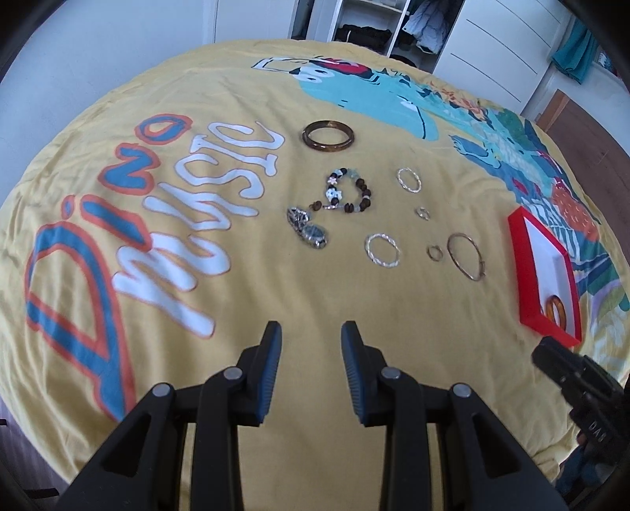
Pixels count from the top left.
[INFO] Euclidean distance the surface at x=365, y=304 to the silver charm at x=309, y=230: 0.086 m
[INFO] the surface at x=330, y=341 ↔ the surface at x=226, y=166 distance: 0.214 m
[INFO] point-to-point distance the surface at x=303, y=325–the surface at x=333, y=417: 0.073 m
